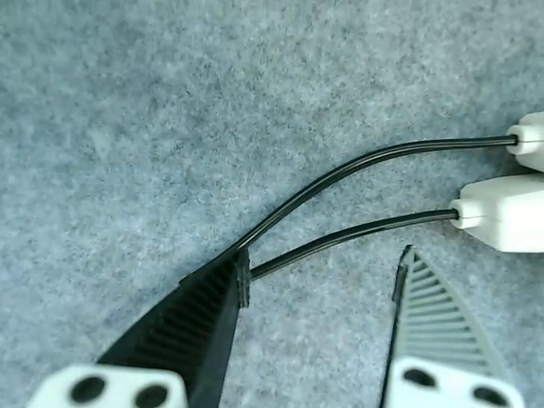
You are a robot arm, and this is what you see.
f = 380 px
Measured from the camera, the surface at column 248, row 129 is 13.6 centimetres away.
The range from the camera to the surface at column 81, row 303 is 14.2 centimetres.
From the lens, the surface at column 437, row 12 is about 13.3 centimetres away.
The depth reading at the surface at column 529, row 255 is 14.9 centimetres.
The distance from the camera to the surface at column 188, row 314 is 9.7 centimetres.
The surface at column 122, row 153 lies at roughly 13.5 centimetres from the camera.
